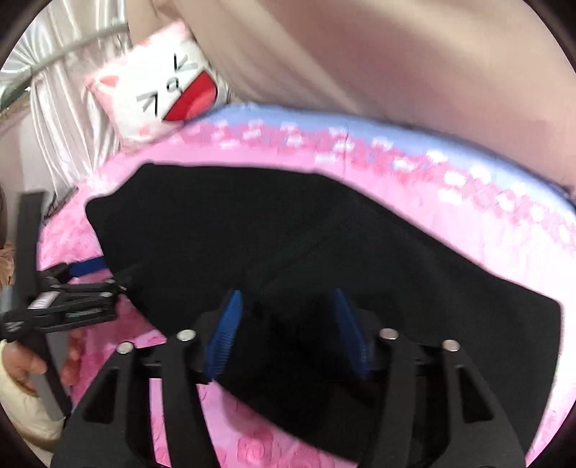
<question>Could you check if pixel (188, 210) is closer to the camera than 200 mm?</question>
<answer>no</answer>
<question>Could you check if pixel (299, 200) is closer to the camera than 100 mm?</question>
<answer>no</answer>
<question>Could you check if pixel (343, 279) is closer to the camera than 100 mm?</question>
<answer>no</answer>
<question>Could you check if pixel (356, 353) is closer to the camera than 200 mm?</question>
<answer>yes</answer>
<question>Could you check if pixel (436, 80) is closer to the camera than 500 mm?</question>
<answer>yes</answer>
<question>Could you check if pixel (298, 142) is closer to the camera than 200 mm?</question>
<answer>no</answer>
